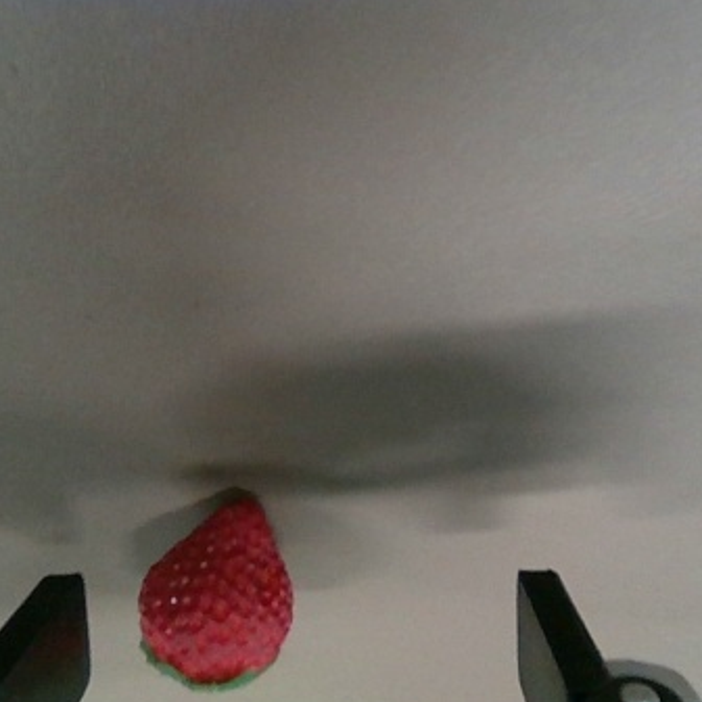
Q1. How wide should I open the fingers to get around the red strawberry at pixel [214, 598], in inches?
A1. 1.2in.

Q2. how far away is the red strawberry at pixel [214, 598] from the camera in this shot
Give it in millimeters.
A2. 157mm.

